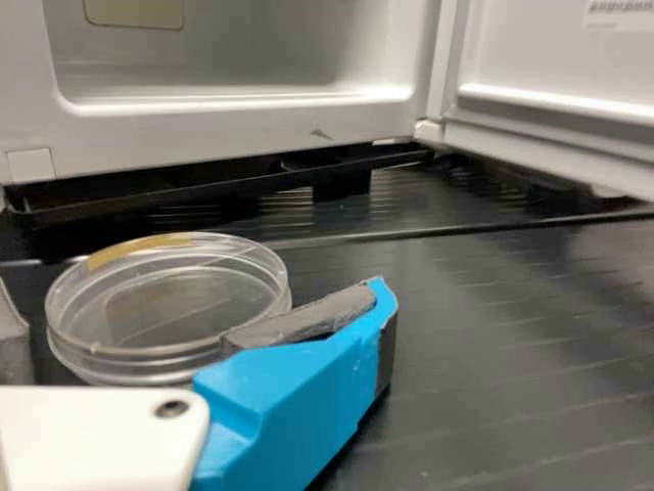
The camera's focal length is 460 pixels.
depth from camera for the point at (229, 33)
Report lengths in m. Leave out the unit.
0.545
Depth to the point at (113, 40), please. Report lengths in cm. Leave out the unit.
48.3
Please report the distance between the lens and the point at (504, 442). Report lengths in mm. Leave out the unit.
143
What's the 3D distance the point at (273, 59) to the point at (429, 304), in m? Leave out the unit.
0.410
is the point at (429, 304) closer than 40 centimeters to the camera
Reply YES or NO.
YES
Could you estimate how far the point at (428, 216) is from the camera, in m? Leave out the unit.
0.329
